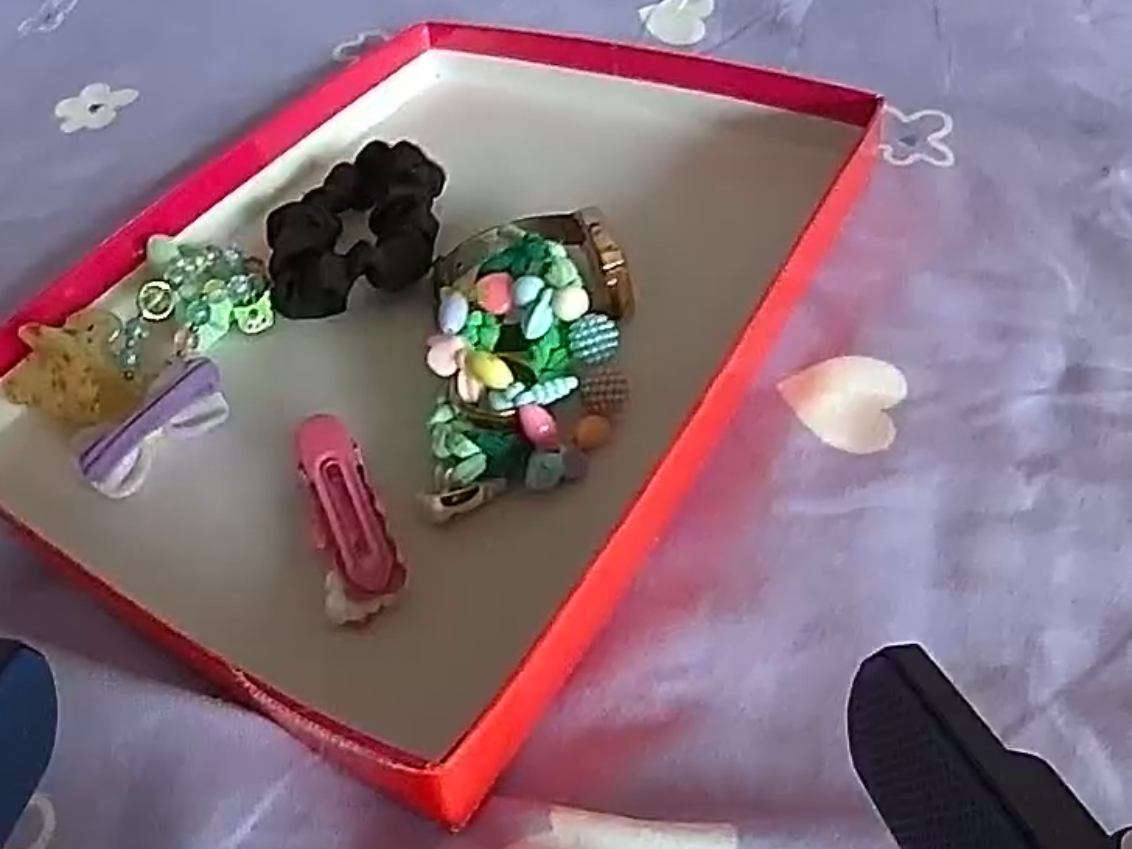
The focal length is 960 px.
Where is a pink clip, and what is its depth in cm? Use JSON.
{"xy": [344, 501], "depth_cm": 23.7}
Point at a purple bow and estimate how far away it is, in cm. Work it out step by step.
Pixel: (154, 429)
Edge pixels: (87, 482), (222, 379)
Span in the image = sqrt((222 - 87)^2 + (482 - 379)^2) = 170 px
True span ≈ 5.0 cm
Distance = focal length * true span / span in the image = 960 * 5.0 / 170 = 28.2 cm
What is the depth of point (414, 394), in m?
0.277
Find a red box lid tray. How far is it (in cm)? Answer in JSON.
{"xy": [736, 363], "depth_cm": 23.1}
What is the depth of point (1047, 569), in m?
0.194
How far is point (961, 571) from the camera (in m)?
0.199
